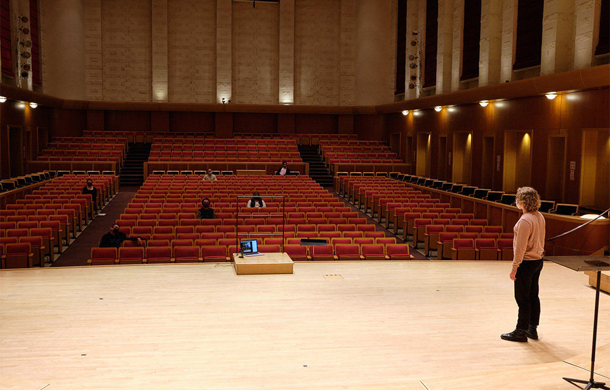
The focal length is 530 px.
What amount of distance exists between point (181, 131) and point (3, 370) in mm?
22716

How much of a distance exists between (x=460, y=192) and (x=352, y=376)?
11.6 m

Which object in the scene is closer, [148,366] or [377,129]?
[148,366]

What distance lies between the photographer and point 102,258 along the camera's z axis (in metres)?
8.22

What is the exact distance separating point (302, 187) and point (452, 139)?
271 inches

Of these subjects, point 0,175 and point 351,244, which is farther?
point 0,175

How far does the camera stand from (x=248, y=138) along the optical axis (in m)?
24.7

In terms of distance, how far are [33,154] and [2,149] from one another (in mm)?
3058

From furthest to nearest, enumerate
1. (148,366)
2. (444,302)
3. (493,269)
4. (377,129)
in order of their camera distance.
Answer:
(377,129) → (493,269) → (444,302) → (148,366)

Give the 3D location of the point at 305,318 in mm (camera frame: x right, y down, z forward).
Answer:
(9, 1198, 5172)

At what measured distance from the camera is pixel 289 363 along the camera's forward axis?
13.5ft

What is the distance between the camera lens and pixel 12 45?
20266 millimetres

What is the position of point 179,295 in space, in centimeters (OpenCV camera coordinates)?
(-139, 112, 591)

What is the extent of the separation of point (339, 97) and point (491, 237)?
59.3ft

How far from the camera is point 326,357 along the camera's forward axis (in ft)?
13.9

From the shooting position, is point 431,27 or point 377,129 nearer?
point 431,27

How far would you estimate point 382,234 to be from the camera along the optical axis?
9.76 metres

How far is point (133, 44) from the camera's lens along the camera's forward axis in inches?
1008

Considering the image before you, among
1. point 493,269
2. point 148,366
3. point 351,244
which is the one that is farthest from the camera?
point 351,244

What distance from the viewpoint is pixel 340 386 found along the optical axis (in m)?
3.73

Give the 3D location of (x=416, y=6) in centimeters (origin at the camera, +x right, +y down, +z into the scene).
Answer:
(485, -818, 2309)

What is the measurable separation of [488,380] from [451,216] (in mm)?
8543

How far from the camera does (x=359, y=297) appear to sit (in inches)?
233
